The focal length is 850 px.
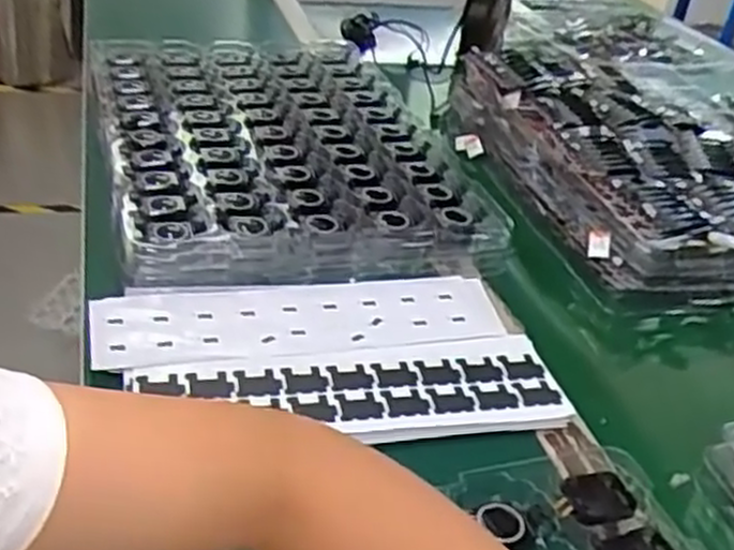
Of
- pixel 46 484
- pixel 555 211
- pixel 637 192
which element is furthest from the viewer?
pixel 555 211

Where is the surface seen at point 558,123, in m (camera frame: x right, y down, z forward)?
(0.196, -0.155, 0.870)

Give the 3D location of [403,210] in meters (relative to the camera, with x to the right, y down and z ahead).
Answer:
(0.032, -0.057, 0.750)

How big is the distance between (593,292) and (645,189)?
4.51 inches

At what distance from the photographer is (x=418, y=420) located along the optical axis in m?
0.570

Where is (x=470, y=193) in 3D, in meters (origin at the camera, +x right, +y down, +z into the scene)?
(0.096, -0.075, 0.782)

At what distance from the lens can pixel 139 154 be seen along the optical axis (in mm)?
768

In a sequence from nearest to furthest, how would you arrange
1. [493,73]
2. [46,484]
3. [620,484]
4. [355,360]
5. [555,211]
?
[46,484], [620,484], [355,360], [555,211], [493,73]

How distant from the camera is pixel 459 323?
0.660 meters

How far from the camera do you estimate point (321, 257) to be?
685 mm

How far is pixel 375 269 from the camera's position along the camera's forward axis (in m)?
0.701

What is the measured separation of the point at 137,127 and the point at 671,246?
1.653 ft

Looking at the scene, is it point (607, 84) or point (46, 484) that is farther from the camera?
point (607, 84)

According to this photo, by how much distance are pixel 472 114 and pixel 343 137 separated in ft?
0.638

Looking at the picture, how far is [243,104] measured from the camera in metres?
0.893

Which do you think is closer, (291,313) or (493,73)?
(291,313)

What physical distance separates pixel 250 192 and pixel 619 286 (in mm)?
335

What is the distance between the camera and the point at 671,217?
2.423 feet

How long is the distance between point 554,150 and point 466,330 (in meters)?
0.275

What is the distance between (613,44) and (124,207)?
95.7cm

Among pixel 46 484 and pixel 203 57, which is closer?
pixel 46 484

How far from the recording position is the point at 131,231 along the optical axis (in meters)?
0.671

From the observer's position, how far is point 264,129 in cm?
83.3
